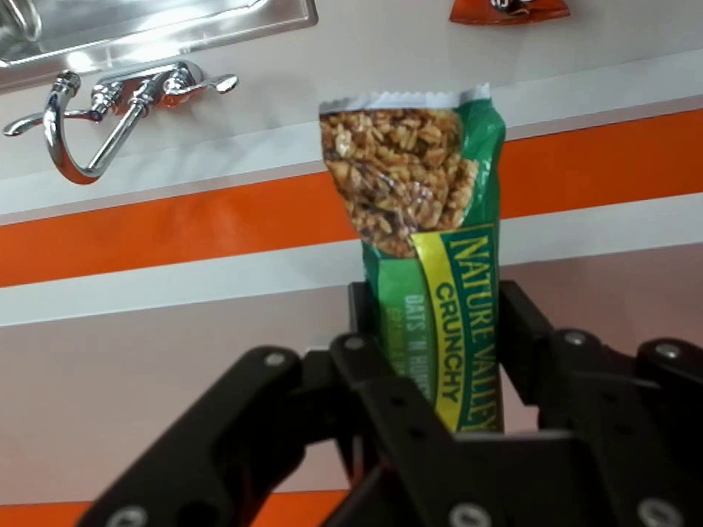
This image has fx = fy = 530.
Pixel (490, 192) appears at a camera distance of 5.7 in.
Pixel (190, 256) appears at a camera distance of 23.7 in.
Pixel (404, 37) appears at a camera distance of 25.6 in.
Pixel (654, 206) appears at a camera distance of 8.1 in.
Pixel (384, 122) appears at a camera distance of 5.5 in.
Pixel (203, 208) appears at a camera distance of 25.9 in.
